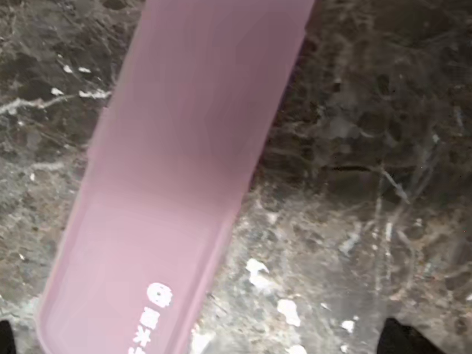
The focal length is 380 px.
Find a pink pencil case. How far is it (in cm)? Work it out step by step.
Location: (179, 139)
Opposite edges: (95, 130), (248, 187)
Size in pixels = sqrt((248 - 95)**2 + (187 - 130)**2) = 163 px
Physical size ~ 8.5 cm
Distance = focal length * physical size / size in pixels = 380 * 8.5 / 163 = 19.8 cm
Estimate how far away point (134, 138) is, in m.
0.201
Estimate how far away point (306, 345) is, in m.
0.186
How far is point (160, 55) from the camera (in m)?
0.199
